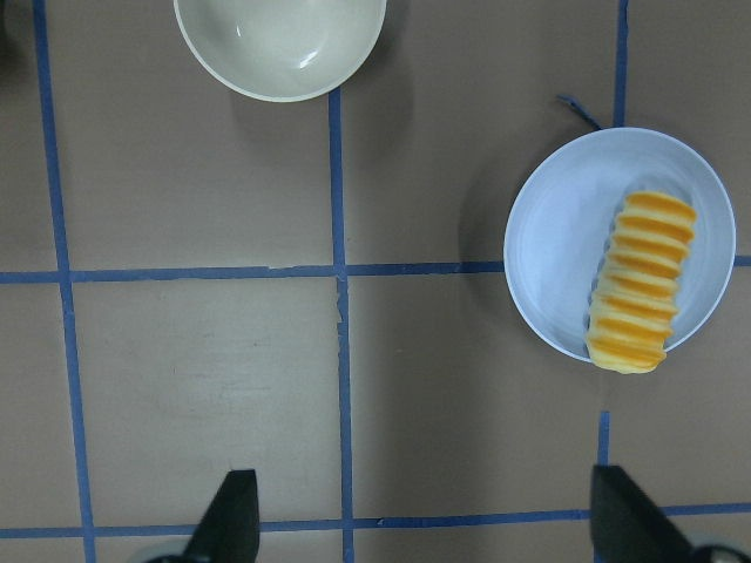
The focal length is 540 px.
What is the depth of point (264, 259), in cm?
47.5
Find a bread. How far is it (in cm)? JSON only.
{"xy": [631, 310], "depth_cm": 43.8}
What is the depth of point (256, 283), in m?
0.478
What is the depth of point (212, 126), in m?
0.458
